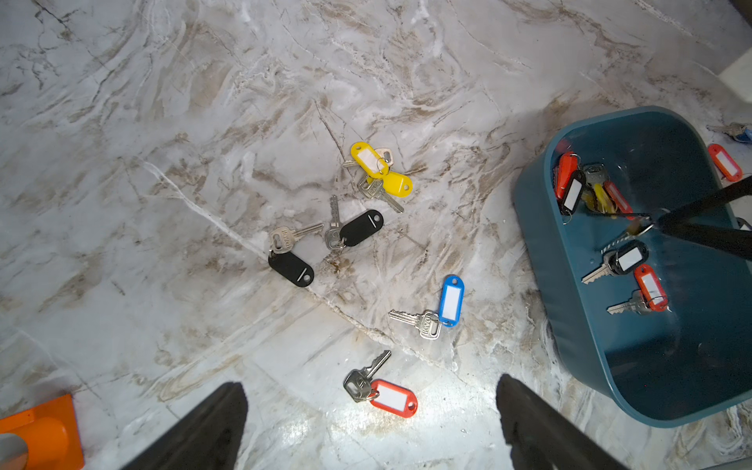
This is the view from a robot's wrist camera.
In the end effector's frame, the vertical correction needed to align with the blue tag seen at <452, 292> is 72 millimeters down.
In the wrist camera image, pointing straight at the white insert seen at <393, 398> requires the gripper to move down.
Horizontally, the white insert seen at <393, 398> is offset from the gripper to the right.
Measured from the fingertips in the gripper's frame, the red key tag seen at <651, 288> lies 297 millimeters right, 77 millimeters down and 168 millimeters forward.
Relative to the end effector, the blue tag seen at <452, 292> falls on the right.
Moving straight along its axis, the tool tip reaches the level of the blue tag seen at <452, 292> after 153 millimeters.
